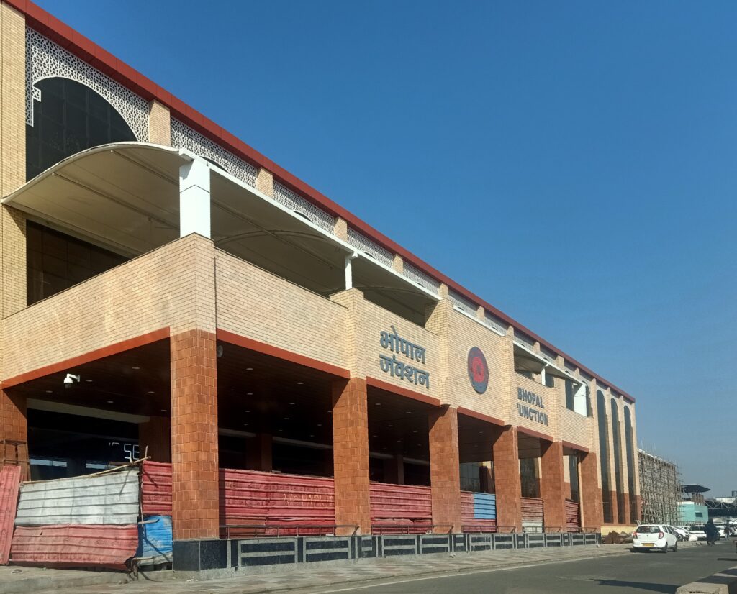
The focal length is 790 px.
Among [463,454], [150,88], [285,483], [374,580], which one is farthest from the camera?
[463,454]

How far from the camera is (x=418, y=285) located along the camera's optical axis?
27453mm

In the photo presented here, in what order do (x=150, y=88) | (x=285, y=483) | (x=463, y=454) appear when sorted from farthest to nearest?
(x=463, y=454), (x=150, y=88), (x=285, y=483)

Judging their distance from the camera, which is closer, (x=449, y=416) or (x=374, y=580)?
(x=374, y=580)

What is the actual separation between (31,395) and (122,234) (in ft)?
17.4

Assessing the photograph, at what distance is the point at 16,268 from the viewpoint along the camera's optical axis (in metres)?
20.9

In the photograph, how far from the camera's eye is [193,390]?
16531 millimetres

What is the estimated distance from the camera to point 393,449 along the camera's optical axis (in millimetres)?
42531

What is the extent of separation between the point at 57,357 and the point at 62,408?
560 centimetres

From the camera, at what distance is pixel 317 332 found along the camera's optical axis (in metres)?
21.5

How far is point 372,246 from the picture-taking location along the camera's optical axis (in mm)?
34406

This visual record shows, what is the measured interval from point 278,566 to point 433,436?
10.9m

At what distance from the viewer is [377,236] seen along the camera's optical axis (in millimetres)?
34344

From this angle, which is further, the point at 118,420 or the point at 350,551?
the point at 118,420

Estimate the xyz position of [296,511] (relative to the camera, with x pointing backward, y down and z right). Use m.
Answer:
(-20.44, 5.59, -1.88)

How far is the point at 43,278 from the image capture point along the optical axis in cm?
2217

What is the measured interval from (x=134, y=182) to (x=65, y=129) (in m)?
3.98

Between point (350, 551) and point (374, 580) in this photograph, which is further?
point (350, 551)

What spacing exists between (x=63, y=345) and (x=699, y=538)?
206 ft

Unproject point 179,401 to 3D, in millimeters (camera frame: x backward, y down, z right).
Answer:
(-16719, 2230, -4023)

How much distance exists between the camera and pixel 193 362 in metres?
16.6

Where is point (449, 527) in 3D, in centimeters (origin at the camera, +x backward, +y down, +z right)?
(-2688, 790, 277)

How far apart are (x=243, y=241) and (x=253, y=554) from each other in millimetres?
10146
